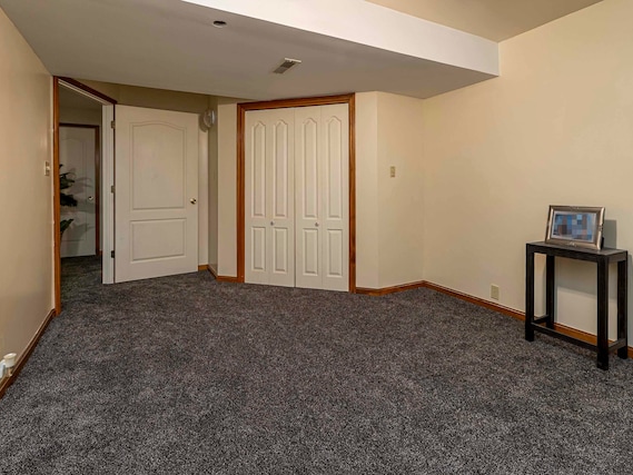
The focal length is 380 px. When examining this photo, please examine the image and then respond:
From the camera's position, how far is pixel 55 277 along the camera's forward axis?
133 inches

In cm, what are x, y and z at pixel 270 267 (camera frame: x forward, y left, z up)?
(443, 52, -35)

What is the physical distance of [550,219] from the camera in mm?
2643

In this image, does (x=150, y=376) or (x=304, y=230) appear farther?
(x=304, y=230)

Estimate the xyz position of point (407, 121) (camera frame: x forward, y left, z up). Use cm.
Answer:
(407, -98, 123)

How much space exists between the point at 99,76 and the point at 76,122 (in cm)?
336

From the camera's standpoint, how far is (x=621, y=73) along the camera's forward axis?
237 cm

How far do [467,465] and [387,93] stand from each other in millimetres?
3406

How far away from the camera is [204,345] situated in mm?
2682

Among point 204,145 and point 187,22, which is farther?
point 204,145

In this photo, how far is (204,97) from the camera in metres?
5.18

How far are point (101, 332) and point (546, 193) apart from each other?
11.6 feet

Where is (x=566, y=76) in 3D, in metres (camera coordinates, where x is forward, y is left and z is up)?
(2.68, -1.79, 1.15)

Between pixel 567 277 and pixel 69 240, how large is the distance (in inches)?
264

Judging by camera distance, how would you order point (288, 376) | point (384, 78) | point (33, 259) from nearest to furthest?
point (288, 376)
point (33, 259)
point (384, 78)

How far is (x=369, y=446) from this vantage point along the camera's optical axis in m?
1.57

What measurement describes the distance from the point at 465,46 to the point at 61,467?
3.60 m

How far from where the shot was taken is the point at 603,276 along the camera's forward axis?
2197 millimetres

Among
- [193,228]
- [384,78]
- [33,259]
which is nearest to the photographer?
[33,259]

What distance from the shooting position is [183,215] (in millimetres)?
4995

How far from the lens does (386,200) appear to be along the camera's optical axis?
13.0ft

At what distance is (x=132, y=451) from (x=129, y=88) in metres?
4.40

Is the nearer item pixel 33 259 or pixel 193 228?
pixel 33 259
